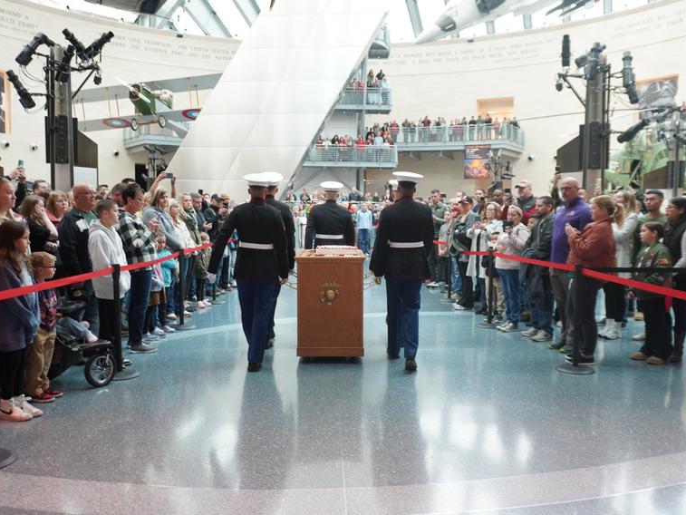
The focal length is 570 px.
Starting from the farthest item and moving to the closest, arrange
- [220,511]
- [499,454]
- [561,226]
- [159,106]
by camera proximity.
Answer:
[159,106] → [561,226] → [499,454] → [220,511]

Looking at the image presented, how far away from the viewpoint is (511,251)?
6.49 meters

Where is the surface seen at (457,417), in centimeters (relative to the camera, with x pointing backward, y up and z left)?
(-375, -105, -75)

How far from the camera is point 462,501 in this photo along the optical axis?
264 cm

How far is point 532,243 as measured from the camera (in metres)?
6.14

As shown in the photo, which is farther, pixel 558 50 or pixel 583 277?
pixel 558 50

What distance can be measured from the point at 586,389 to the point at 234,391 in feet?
8.79

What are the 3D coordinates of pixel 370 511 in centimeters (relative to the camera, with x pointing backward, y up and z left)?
(-256, -114, -12)

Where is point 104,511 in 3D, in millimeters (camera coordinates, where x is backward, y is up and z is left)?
(-2545, -1142, 1071)

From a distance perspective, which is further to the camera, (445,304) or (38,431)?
(445,304)

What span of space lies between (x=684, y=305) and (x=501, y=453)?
3.18 meters

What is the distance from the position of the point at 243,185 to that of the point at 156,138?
1616 cm

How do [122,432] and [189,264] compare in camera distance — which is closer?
[122,432]

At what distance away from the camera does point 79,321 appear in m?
4.65

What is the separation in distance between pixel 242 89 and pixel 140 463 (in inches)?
435

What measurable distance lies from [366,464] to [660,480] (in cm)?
149

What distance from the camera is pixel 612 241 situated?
5029 mm

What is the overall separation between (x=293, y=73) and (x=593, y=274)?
31.7 feet

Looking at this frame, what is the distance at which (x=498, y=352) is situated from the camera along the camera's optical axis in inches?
216

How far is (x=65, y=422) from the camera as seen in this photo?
3.61 m

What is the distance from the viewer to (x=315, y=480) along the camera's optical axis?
285cm

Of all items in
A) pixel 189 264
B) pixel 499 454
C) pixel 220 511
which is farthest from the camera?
pixel 189 264

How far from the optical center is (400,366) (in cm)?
499
